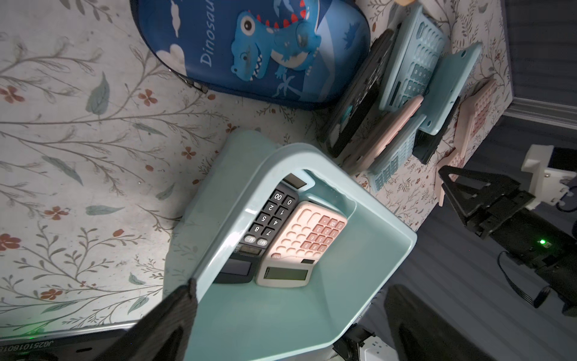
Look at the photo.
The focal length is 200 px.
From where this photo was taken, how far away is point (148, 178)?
About 22.4 centimetres.
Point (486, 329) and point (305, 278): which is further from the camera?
Point (486, 329).
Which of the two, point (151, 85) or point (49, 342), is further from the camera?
Point (49, 342).
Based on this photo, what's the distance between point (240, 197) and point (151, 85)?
About 15.2 centimetres.
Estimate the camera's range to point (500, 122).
About 65.6 centimetres.
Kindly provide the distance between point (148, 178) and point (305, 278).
About 29.0 centimetres.
